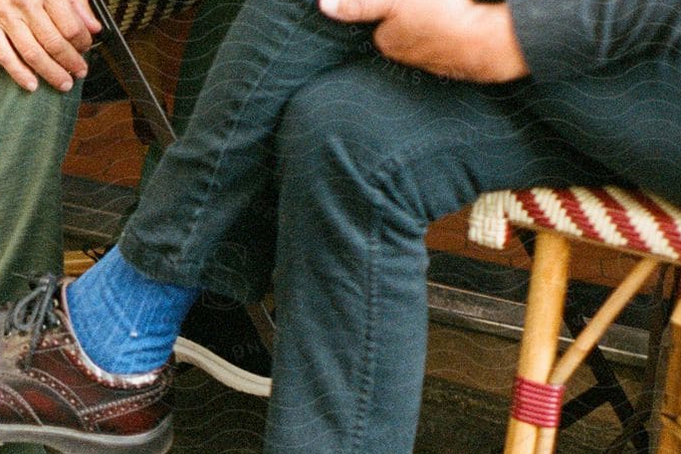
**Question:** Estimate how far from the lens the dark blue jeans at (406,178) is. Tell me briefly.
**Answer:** Close to 1.61 meters.

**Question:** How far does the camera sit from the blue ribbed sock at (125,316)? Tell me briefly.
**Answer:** 1.76 meters.

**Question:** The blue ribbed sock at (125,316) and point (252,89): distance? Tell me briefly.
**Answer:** About 0.24 meters, straight-line.

